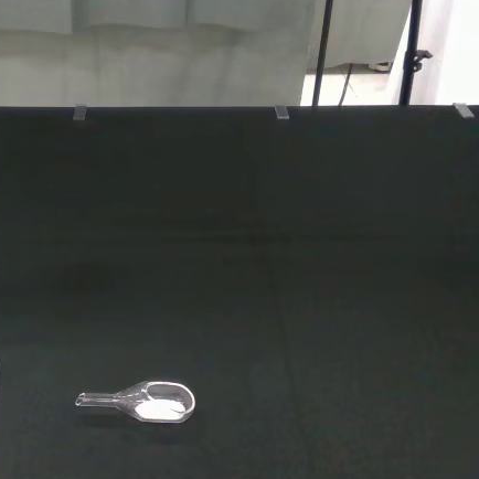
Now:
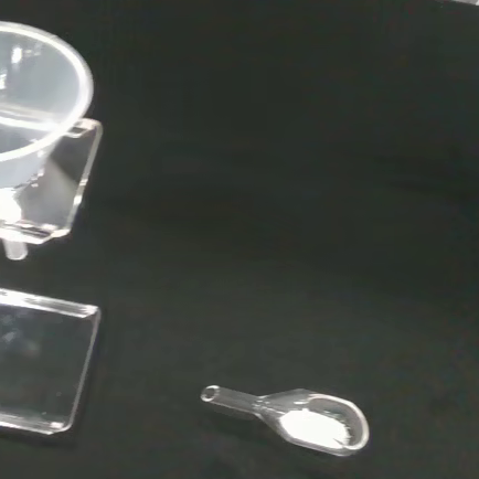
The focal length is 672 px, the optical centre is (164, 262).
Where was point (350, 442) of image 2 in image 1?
[184, 411]
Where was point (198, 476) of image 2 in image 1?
[76, 457]
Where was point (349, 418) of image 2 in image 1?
[182, 395]
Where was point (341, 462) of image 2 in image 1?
[180, 427]
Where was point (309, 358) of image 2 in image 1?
[154, 366]
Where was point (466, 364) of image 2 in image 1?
[267, 351]
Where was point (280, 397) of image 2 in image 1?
[131, 391]
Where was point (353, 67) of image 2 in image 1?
[176, 168]
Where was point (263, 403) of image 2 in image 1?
[120, 398]
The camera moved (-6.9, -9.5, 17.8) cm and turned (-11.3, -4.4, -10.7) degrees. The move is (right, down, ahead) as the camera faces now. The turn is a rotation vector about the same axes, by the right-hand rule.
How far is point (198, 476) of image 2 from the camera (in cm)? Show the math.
Same point in image 1: (76, 457)
Lens distortion: small
With the camera's turn undone = (76, 457) rotated by (11.3, 4.4, 10.7) degrees = (109, 305)
Parallax in y = 305 − 476 = -171 px
Pixels from centre = 305 − 262 = 43 px
Depth = (focal length × move down − pixels from centre × move ahead) ÷ parallax = (672 × (-9.5) − 43 × 17.8) ÷ (-171) = (-6384 − 765.4) ÷ (-171) = -7149.4 ÷ (-171) = 41.8 cm
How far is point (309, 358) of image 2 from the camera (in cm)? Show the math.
Same point in image 1: (154, 366)
Lens distortion: small
With the camera's turn undone = (154, 366) rotated by (11.3, 4.4, 10.7) degrees = (199, 235)
Parallax in y = 235 − 358 = -123 px
Pixels from centre = 235 − 262 = -27 px
Depth = (focal length × move down − pixels from centre × move ahead) ÷ parallax = (672 × (-9.5) − (-27) × 17.8) ÷ (-123) = (-6384 − (-480.6)) ÷ (-123) = -5903.4 ÷ (-123) = 48.0 cm
